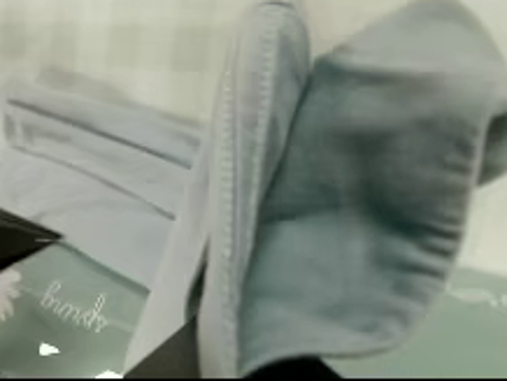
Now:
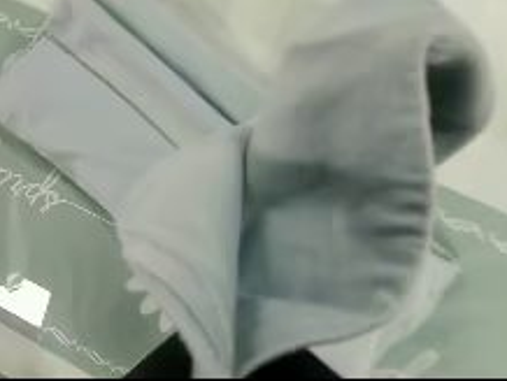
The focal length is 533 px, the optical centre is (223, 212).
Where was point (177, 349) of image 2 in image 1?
on the gripper
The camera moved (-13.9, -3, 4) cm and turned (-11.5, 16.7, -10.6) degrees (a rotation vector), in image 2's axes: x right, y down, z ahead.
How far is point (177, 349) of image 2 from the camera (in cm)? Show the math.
Same point in image 1: it moves with the camera, so can't triangulate
Estimated depth ~ 14.9 cm
